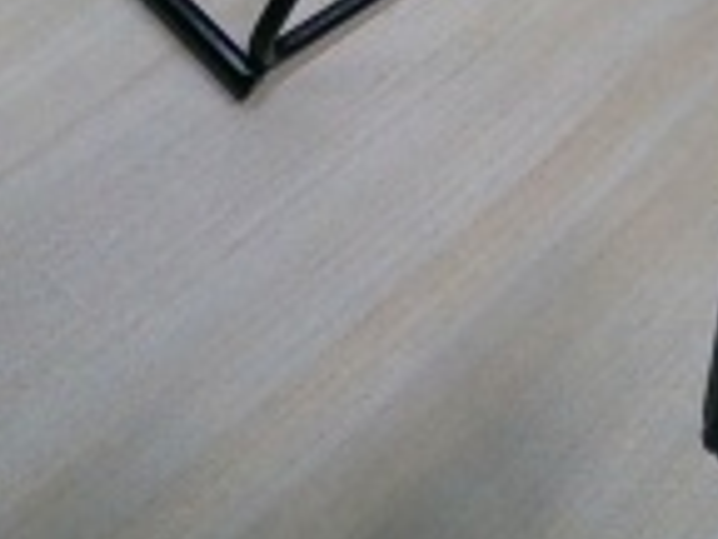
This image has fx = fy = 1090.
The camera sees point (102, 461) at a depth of 12.9 cm.
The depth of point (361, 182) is 15.3 cm.
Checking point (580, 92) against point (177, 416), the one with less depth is point (177, 416).
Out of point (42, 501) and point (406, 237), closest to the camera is point (42, 501).
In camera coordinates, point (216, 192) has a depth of 14.8 cm.
